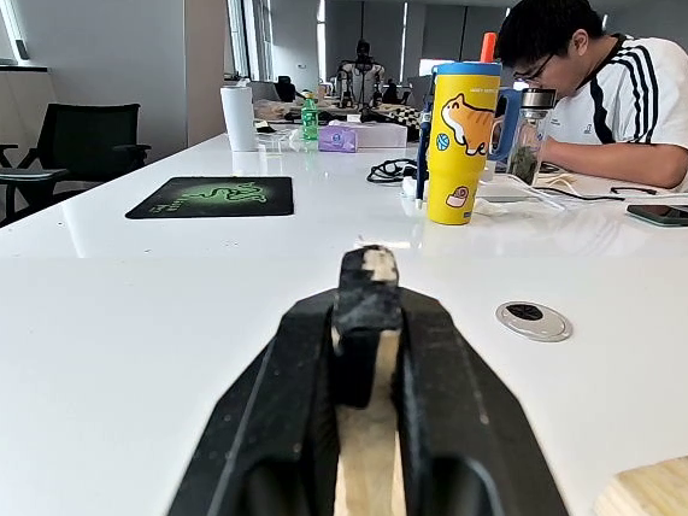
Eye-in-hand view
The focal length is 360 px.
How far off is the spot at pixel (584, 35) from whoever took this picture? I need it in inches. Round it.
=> 35 in.
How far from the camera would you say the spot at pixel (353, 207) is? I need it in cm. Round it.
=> 60 cm.
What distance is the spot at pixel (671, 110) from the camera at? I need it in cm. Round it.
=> 75 cm.
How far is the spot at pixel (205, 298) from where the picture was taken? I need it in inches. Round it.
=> 13 in.
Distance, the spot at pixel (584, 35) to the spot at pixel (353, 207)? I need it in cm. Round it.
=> 79 cm.
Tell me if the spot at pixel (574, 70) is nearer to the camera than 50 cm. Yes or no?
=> No.
